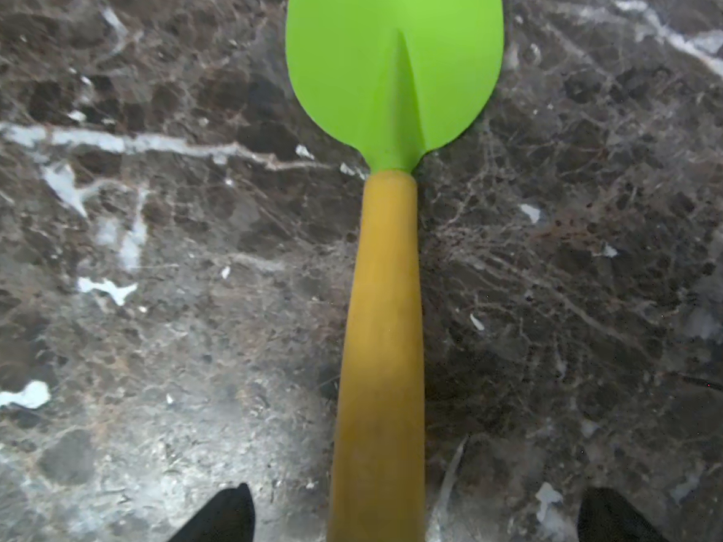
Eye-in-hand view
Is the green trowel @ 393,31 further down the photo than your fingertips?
No
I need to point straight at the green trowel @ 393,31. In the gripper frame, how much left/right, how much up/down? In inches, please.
0.3 in to the left; 3.6 in up
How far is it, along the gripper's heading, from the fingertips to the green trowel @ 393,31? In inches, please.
About 3.7 in
